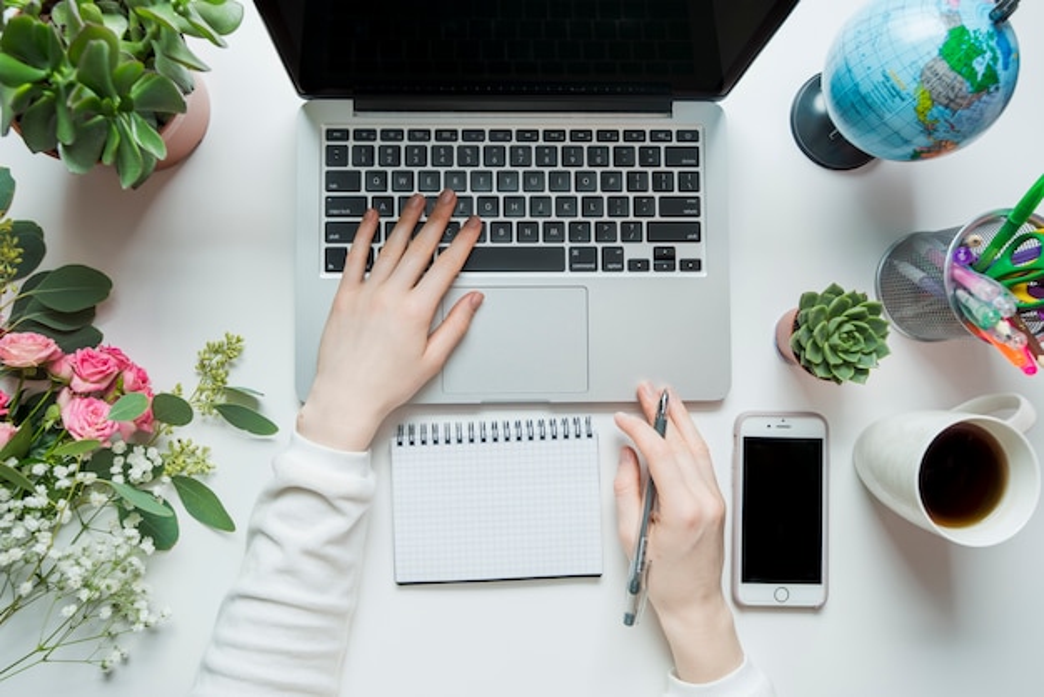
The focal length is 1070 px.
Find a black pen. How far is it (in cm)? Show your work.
Location: (644, 534)
Opposite edges: (631, 626), (664, 391)
Size in pixels = √((664 - 631)² + (626 - 391)²) = 237 px
True size ≈ 16.0 cm
Distance from the camera = focal length · true size / size in pixels = 1070 · 16.0 / 237 = 72.2 cm
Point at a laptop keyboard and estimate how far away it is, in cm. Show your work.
Location: (527, 194)
Opposite edges: (324, 180), (701, 207)
Size in pixels = √((701 - 324)² + (207 - 180)²) = 378 px
True size ≈ 26.3 cm
Distance from the camera = focal length · true size / size in pixels = 1070 · 26.3 / 378 = 74.4 cm
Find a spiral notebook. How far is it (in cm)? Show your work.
Location: (496, 501)
Opposite edges: (392, 506), (599, 496)
Size in pixels = √((599 - 392)² + (506 - 496)²) = 207 px
True size ≈ 14.6 cm
Distance from the camera = focal length · true size / size in pixels = 1070 · 14.6 / 207 = 75.5 cm
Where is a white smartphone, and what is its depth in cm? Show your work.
Location: (779, 509)
Opposite edges: (779, 606), (781, 412)
Size in pixels = √((781 - 779)² + (606 - 412)²) = 194 px
True size ≈ 13.8 cm
Distance from the camera = focal length · true size / size in pixels = 1070 · 13.8 / 194 = 76.1 cm
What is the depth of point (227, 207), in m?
0.764
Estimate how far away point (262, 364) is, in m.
0.760
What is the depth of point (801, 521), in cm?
76.4
